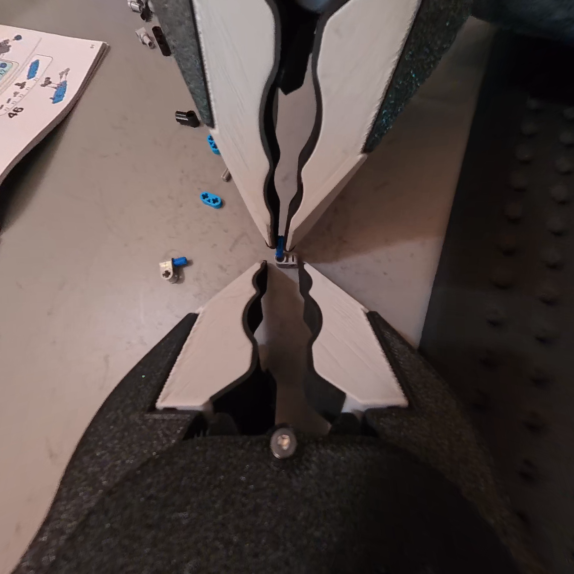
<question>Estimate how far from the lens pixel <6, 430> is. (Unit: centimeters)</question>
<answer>13.4 cm</answer>
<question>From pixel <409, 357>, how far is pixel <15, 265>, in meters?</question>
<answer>0.235 m</answer>
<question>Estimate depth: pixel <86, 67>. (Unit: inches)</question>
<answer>7.7 in</answer>
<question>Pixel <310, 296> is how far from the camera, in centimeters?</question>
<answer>10.5 cm</answer>
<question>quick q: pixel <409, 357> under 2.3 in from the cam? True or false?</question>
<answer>false</answer>
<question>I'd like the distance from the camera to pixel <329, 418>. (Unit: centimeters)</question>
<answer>7.5 cm</answer>
